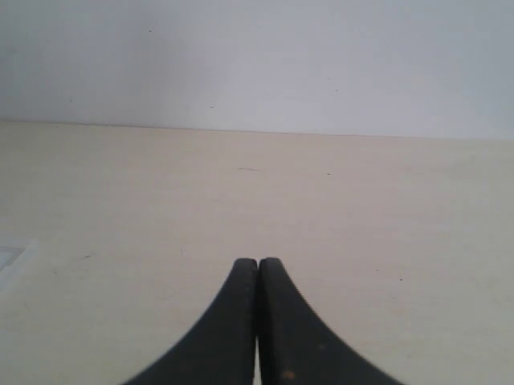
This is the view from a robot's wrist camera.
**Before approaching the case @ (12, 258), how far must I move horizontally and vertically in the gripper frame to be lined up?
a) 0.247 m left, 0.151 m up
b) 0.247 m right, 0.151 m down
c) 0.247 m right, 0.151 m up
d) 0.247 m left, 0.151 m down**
d

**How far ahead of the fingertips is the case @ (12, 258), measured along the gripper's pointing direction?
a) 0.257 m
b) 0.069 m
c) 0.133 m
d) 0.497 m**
a

